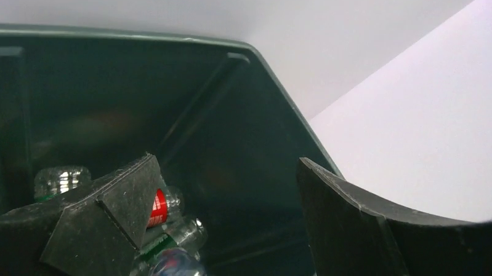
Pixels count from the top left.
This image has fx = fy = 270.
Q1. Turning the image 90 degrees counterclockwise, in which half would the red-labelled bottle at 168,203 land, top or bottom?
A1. bottom

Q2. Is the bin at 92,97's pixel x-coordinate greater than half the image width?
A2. no

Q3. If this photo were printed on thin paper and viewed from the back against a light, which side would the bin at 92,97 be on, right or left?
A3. right

